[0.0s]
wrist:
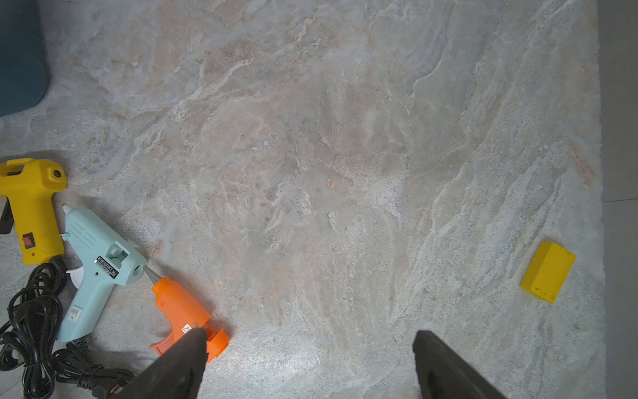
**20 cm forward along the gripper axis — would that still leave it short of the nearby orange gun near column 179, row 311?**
Nope

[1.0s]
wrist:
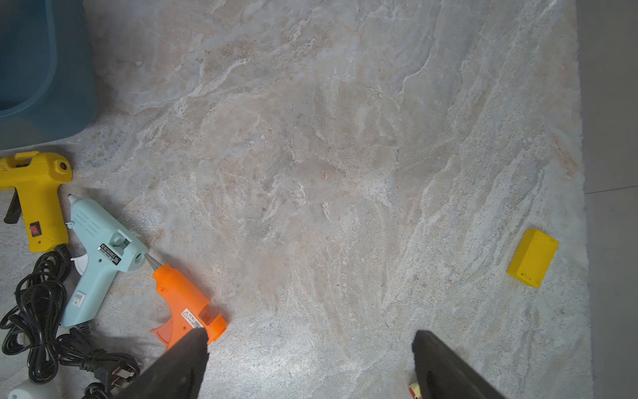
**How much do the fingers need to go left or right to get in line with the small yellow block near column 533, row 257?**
Just about 27.2 cm right.

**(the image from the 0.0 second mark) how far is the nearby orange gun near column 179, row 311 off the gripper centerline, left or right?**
14.7 cm left, more or less.

